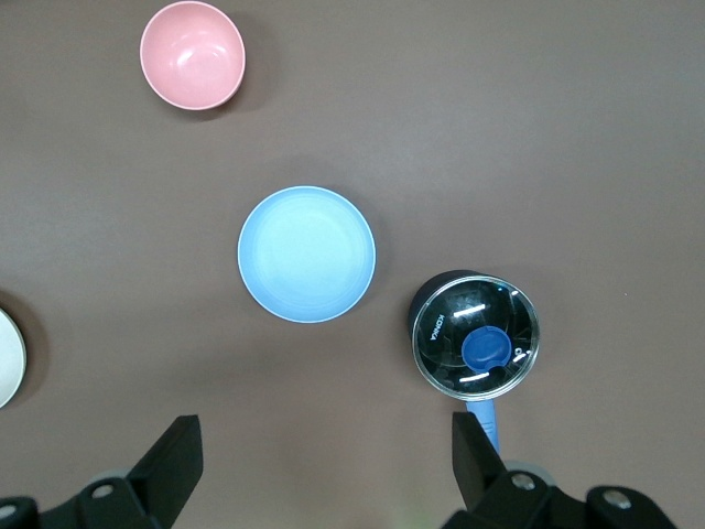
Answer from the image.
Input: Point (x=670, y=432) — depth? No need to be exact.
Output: About 670mm from the camera.
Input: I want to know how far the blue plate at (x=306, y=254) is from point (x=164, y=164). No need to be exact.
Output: They're about 246mm apart.
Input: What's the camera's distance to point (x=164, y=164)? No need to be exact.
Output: I'd estimate 622mm.
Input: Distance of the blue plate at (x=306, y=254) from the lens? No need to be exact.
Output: Somewhere near 637mm.
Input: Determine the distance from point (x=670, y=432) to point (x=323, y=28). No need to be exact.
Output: The distance is about 812mm.
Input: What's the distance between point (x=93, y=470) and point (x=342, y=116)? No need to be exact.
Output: It's about 677mm.
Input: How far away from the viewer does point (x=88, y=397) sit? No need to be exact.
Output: The camera is 662mm from point (x=88, y=397).
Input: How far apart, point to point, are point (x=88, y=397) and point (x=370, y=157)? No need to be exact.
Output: Estimated: 573mm.
